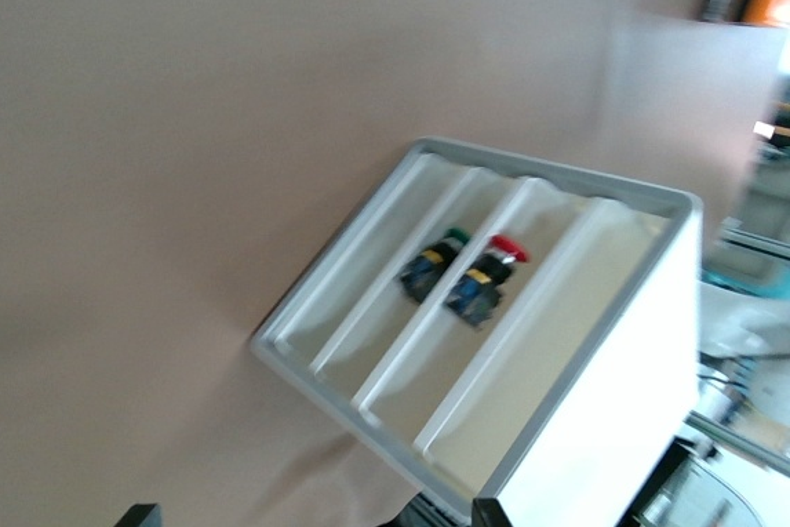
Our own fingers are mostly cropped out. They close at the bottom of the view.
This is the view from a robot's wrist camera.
- Relative to my fingertips, how far to the side is the green-headed button at (434,264)?
- 8.5 centimeters to the right
- how far till the fingertips are even with the green-headed button at (434,264)
- approx. 33.7 centimeters
